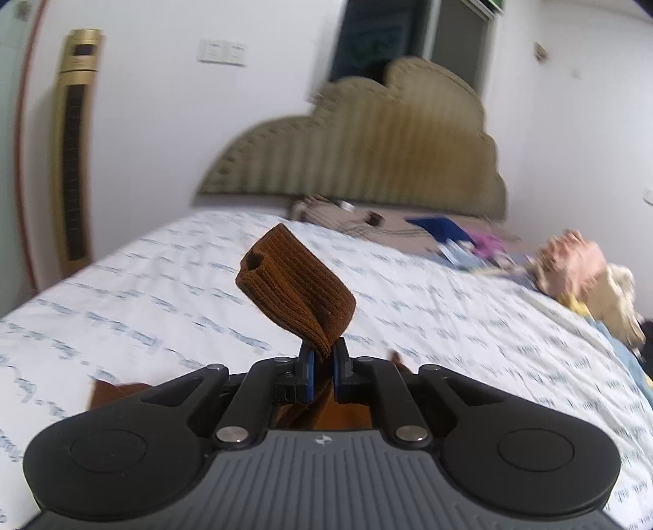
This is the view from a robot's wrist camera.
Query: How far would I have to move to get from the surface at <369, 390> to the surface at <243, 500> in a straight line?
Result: 5.7 cm
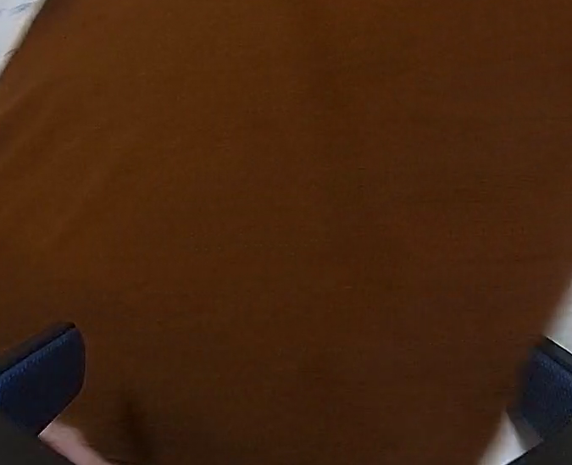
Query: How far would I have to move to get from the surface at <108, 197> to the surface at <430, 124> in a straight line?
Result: 12.9 cm
